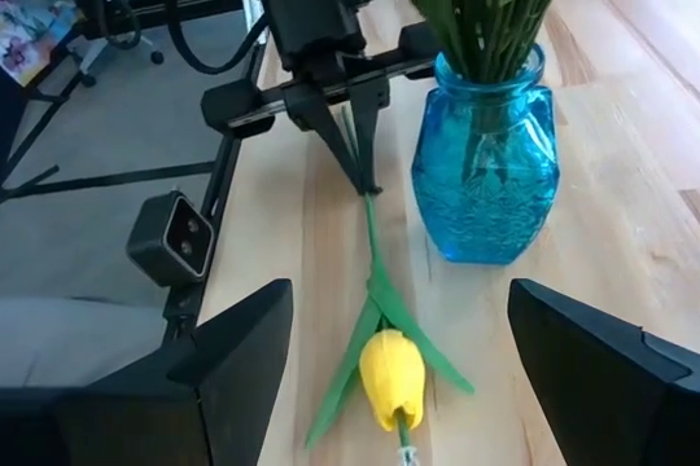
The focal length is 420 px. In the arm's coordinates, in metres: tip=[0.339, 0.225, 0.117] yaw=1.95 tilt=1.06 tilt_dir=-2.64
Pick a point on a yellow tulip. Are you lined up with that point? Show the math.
Yellow tulip: pixel (394, 376)
Where the gripper would land if it went straight down: (445, 430)
Error right in the picture ~ -0.020 m
Error up in the picture ~ 0.015 m
Picture right, in the arm's axes = (cos(yaw), sin(yaw)) = (cos(1.95), sin(1.95)) = (-0.370, 0.929)
Picture up, in the arm's axes = (-sin(yaw), cos(yaw)) = (-0.929, -0.370)
Move = error right * picture right + error up * picture up = -0.020 * (-0.370, 0.929) + 0.015 * (-0.929, -0.370) = (-0.007, -0.024) m
Target = tip + move = (0.339, 0.225) + (-0.007, -0.024) = (0.332, 0.201) m
Length of the move = sqrt((-0.007)**2 + (-0.024)**2) = 0.025 m
Lined up (within 0.02 m)? 0.025 >= 0.02, so no
